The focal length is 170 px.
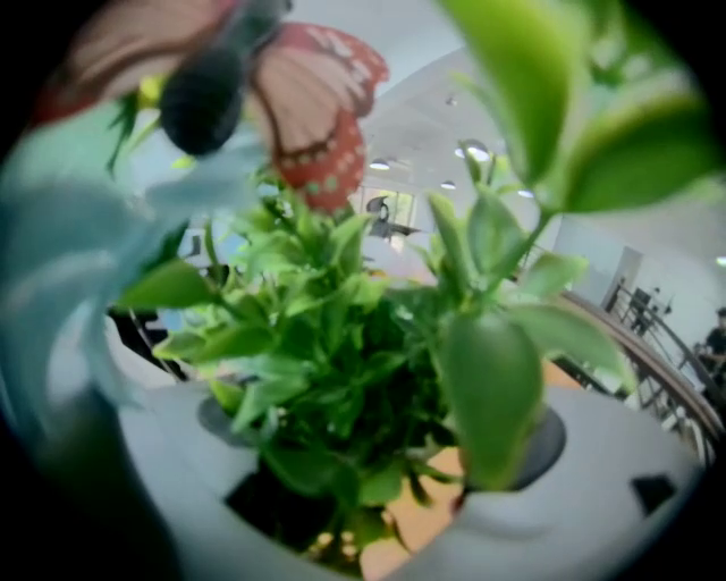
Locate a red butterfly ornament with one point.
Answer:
(313, 107)

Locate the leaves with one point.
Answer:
(339, 339)

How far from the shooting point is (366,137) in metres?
4.168
